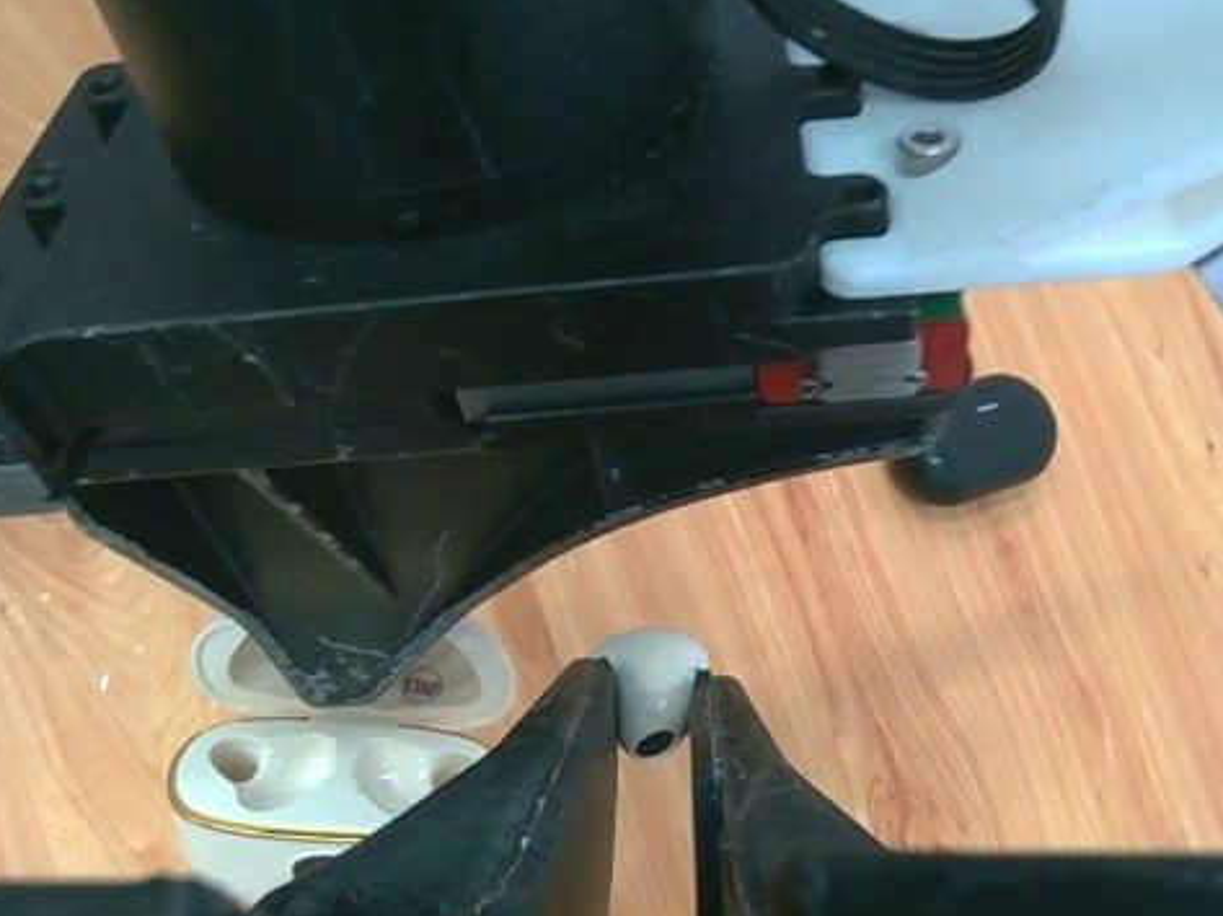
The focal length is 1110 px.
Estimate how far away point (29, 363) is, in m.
0.096
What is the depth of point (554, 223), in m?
0.097
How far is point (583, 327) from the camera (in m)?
0.095
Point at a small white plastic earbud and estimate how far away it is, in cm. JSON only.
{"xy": [658, 655], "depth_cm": 15.0}
